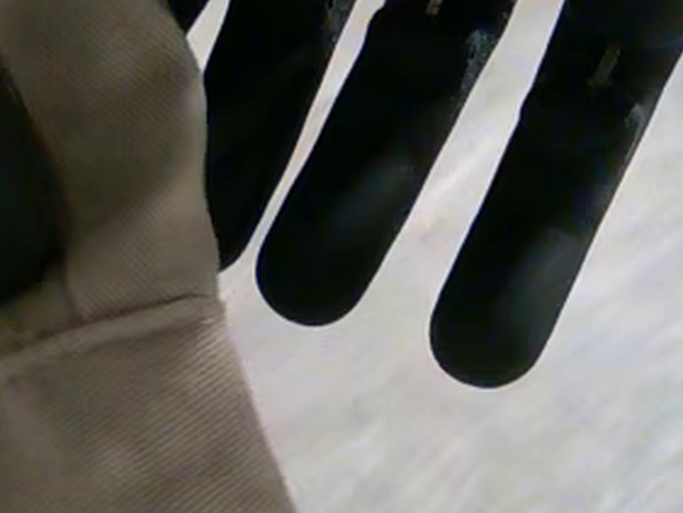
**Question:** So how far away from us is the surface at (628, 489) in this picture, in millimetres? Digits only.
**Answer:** 703

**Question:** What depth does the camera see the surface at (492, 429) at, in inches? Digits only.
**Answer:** 27.6

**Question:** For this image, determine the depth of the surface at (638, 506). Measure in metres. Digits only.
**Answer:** 0.698

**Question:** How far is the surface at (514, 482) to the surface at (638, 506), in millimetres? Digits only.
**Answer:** 90

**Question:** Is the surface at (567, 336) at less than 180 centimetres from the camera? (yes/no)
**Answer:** yes

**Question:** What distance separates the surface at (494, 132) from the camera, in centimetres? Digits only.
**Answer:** 83.5

